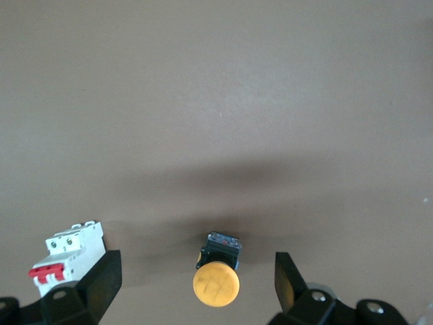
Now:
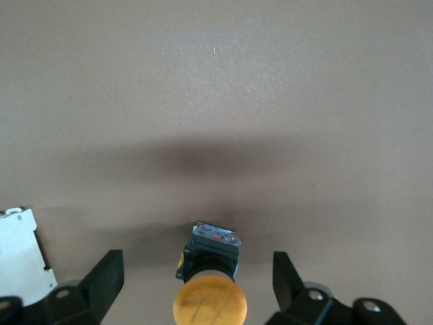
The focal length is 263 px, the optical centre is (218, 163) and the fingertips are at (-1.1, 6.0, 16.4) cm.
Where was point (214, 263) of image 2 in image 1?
[220, 258]
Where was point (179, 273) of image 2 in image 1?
[198, 266]
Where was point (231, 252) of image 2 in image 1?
[234, 252]
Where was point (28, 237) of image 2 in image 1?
[99, 241]
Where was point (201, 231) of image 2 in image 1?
[213, 238]
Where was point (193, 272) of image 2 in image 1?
[205, 263]
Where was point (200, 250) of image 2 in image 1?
[212, 250]
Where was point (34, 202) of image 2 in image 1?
[102, 217]
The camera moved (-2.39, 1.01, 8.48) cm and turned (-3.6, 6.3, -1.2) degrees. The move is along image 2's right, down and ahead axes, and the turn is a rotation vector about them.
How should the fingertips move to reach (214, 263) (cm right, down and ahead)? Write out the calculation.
In image 1: (220, 258)
Lens distortion: small
Without the rotation = (220, 258) rotated by (3.6, -6.3, 1.2) degrees = (189, 240)
Parallax in x = 189 - 214 = -25 px
Pixels from centre = 189 - 218 = -29 px
Depth = (focal length × move right - pixels from centre × move ahead) / parallax = (263 × (-2.39) - (-29) × 8.48) / (-25) = (-628.57 - (-245.92)) / (-25) = -382.65 / (-25) = 15.3 cm
Right of the camera = (x - centre x) × depth / focal length = (214 - 218) × 15.3 / 263 = -0.2 cm
Down from the camera = (y - centre y) × depth / focal length = (263 - 163) × 15.3 / 263 = 5.8 cm
From the fingertips = (right, down, depth) - fingertips = (-0.2, 5.8, 15.3) - (-1.1, 6.0, 16.4) = (0.9, -0.2, -1.1) cm
Would the fingertips close on that exact spot? yes
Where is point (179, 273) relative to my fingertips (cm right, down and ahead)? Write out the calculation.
In image 1: (198, 266)
Lens distortion: small
Without the rotation = (198, 266) rotated by (3.6, -6.3, 1.2) degrees = (167, 248)
Parallax in y = 248 - 273 = -25 px
Pixels from centre = 248 - 163 = 85 px
Depth = (focal length × move down - pixels from centre × move ahead) / parallax = (263 × 1.01 - 85 × 8.48) / (-25) = (265.63 - 720.8) / (-25) = -455.17 / (-25) = 18.2 cm
Right of the camera = (x - centre x) × depth / focal length = (179 - 218) × 18.2 / 263 = -2.7 cm
Down from the camera = (y - centre y) × depth / focal length = (273 - 163) × 18.2 / 263 = 7.6 cm
From the fingertips = (right, down, depth) - fingertips = (-2.7, 7.6, 18.2) - (-1.1, 6.0, 16.4) = (-1.6, 1.6, 1.8) cm
Would the fingertips close on that exact spot? no
